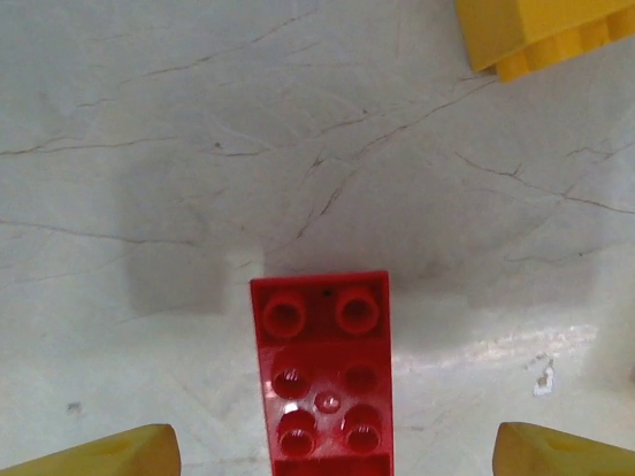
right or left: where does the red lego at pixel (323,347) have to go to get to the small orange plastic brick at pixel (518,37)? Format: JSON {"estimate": "right"}
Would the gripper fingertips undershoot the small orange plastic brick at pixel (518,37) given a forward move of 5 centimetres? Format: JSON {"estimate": false}
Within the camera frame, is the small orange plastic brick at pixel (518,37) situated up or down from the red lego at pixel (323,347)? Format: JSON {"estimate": "up"}
